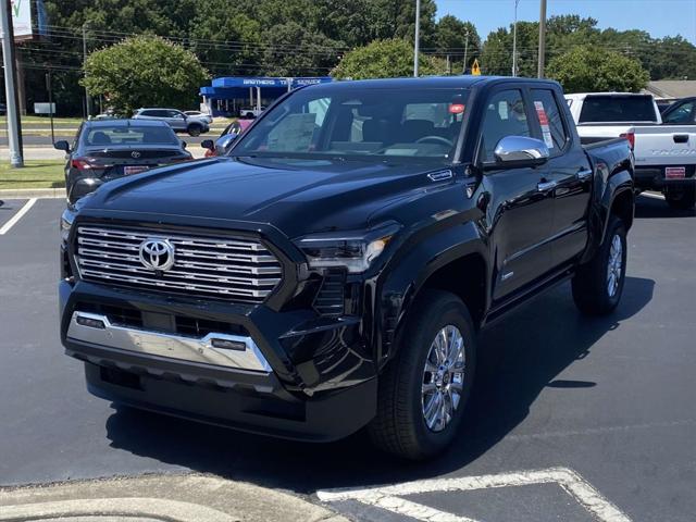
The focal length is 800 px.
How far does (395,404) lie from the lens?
3797 mm

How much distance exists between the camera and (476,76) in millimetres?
5379

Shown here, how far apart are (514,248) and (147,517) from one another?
2.69 m

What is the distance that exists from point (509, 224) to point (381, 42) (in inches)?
1552

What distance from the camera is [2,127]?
55062 millimetres

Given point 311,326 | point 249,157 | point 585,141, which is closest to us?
point 311,326

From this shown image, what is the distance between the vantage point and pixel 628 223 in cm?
742

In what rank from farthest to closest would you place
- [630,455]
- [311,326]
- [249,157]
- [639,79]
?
1. [639,79]
2. [249,157]
3. [630,455]
4. [311,326]

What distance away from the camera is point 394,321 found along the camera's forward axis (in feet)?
11.9

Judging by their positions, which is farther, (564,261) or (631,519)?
(564,261)

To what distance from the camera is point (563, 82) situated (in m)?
65.8

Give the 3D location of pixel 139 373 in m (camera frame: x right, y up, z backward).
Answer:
(-0.97, -0.52, -3.75)

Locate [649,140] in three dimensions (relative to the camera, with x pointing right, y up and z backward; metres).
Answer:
(4.70, 1.87, -12.52)

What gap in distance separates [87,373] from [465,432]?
2.11 m

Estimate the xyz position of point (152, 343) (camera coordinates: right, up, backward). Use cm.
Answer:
(-88, -37, -361)

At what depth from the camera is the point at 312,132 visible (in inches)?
209

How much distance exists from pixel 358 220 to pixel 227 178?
939mm

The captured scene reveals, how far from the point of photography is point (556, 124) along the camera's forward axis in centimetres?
610

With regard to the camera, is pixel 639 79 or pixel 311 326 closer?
pixel 311 326

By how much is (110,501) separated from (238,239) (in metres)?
1.38

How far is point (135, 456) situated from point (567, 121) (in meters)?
4.06

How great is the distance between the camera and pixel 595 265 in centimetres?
677
